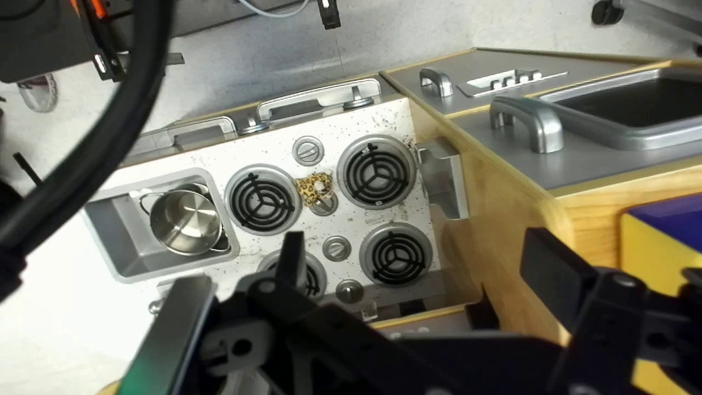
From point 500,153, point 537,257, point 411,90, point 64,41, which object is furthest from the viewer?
point 411,90

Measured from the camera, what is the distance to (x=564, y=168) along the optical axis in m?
0.27

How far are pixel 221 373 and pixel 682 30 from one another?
4.648 ft

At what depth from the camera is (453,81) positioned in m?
0.64

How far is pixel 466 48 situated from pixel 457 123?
769mm

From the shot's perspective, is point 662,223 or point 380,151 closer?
point 662,223

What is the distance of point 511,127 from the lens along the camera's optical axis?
36.9cm

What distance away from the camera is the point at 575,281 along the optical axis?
4.65 inches

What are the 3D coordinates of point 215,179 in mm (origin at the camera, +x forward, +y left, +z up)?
(684, 231, 34)

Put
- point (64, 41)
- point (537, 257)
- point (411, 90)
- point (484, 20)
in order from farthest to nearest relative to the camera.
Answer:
point (484, 20) > point (411, 90) > point (64, 41) > point (537, 257)

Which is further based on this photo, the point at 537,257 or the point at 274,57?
the point at 274,57

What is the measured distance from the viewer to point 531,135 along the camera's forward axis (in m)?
0.31

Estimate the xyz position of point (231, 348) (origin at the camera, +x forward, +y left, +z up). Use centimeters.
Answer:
(9.1, 2.7, -3.4)

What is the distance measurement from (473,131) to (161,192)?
56.9 centimetres

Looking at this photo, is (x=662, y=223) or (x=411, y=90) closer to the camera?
(x=662, y=223)

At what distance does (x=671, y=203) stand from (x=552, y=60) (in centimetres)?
44.8

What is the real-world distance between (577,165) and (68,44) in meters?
0.56

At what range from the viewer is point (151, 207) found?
0.74 metres

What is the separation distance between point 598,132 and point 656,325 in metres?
0.24

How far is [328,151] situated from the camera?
0.67 m

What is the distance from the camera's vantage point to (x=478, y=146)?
1.115 feet

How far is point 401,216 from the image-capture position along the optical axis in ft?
2.29

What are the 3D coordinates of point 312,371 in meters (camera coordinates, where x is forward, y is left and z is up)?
(0.093, 0.009, -0.040)
